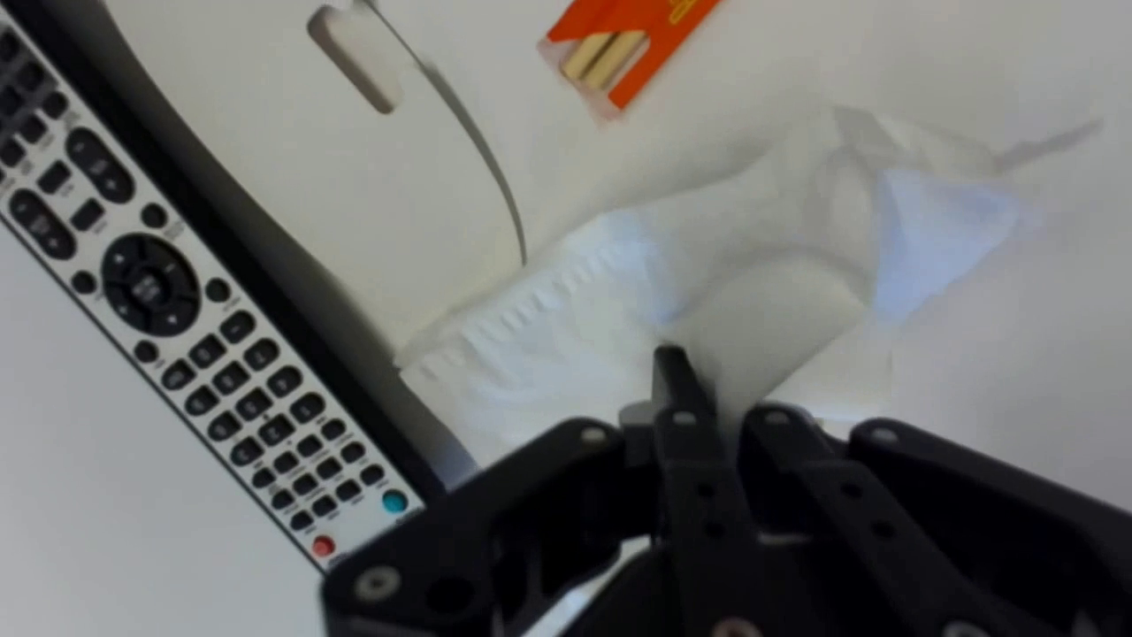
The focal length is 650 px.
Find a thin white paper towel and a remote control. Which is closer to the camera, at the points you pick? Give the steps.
Thin white paper towel: pixel (737, 271), depth ≈ 15.6 cm
Remote control: pixel (103, 211), depth ≈ 18.0 cm
Comparison: 15.6 < 18.0
Closer to the camera: thin white paper towel
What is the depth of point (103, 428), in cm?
23.2
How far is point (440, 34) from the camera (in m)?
0.171
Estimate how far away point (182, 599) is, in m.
0.254
